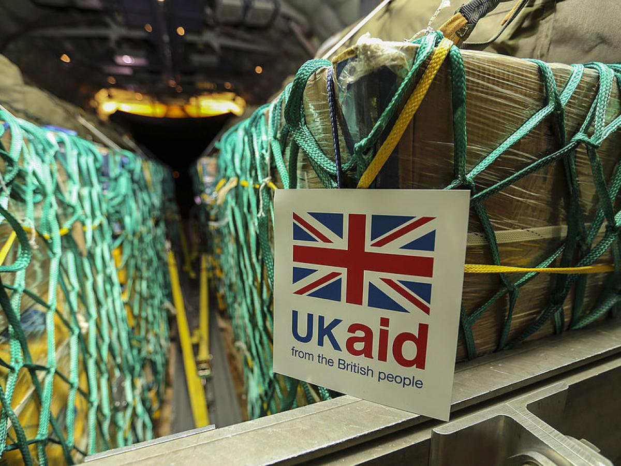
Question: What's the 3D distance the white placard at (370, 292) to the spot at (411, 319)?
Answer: 6.0 cm

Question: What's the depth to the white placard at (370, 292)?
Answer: 48.6 cm

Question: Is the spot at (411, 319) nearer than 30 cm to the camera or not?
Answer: nope

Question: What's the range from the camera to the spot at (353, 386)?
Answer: 52.0 cm

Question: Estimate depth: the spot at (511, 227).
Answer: 54.9 cm

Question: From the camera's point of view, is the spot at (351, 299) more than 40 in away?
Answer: nope

